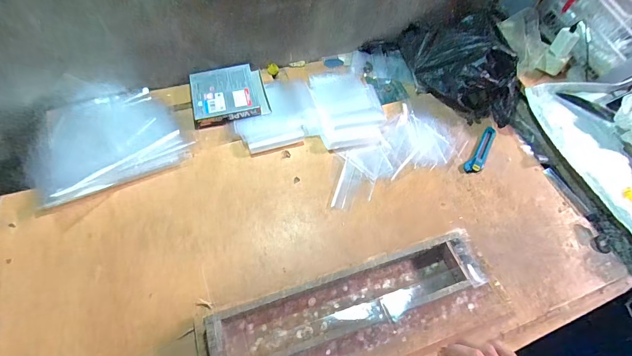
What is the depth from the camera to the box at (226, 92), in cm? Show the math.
Edges: (191, 101), (263, 88)
Actual size parallel to the image plane ≈ 16.3 cm
Apparent size = √((263 − 191)² + (101 − 88)²) = 73 px
Focal length ≈ 320 px
Depth = focal length × actual size ÷ apparent size = 320 × 16.3 ÷ 73 = 71.5 cm
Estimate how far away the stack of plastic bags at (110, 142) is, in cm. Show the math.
Edges: (28, 169), (175, 120)
Actual size parallel to the image plane ≈ 30.7 cm
Apparent size = √((175 − 28)² + (169 − 120)²) = 155 px
Depth = focal length × actual size ÷ apparent size = 320 × 30.7 ÷ 155 = 63.4 cm
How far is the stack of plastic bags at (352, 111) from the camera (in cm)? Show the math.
Edges: (347, 72), (347, 147)
Actual size parallel to the image plane ≈ 17.0 cm
Apparent size = 147 − 72 = 75 px
Depth = focal length × actual size ÷ apparent size = 320 × 17.0 ÷ 75 = 72.5 cm
